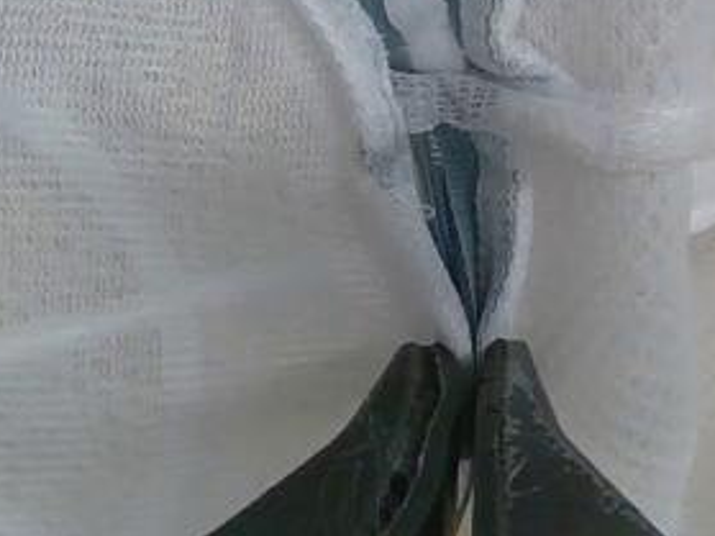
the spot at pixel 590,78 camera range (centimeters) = 13.3
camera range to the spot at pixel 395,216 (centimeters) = 14.2
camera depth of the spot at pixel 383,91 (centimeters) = 13.8
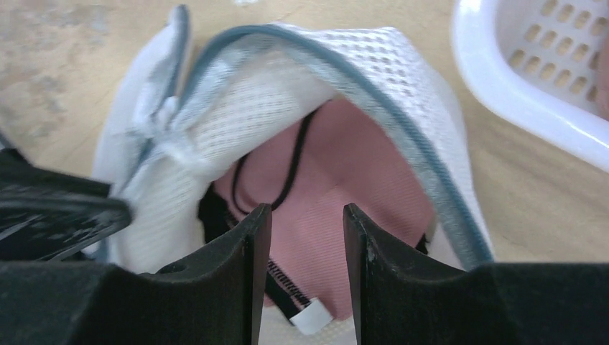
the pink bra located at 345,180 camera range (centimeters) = 18.8
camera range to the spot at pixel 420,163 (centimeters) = 9.6
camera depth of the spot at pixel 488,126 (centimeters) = 20.1
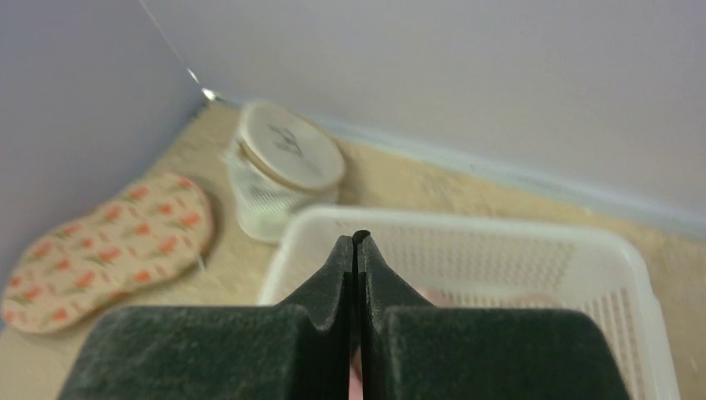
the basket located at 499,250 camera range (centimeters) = 37.6
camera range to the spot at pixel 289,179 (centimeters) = 43.5
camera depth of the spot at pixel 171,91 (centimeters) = 70.2
